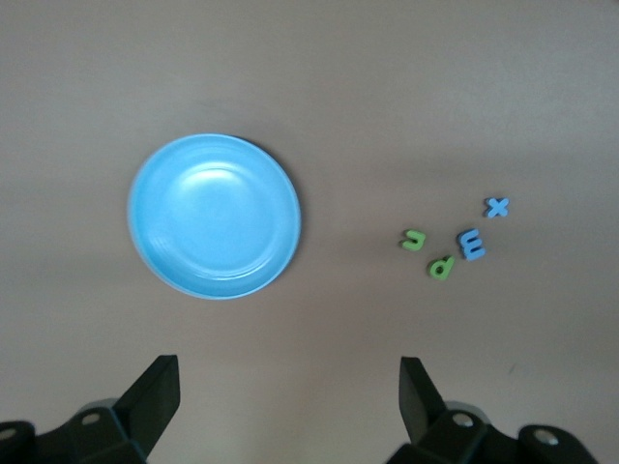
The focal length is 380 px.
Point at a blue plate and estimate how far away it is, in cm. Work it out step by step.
Pixel: (216, 215)
Endpoints: (128, 217), (300, 217)
Apparent span = 300 - 128 = 172 px
True span: about 20.1 cm
Depth = focal length * true span / apparent span = 380 * 20.1 / 172 = 44.4 cm
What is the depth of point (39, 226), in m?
0.466
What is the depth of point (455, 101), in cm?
43.2
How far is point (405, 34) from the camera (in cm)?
41.4
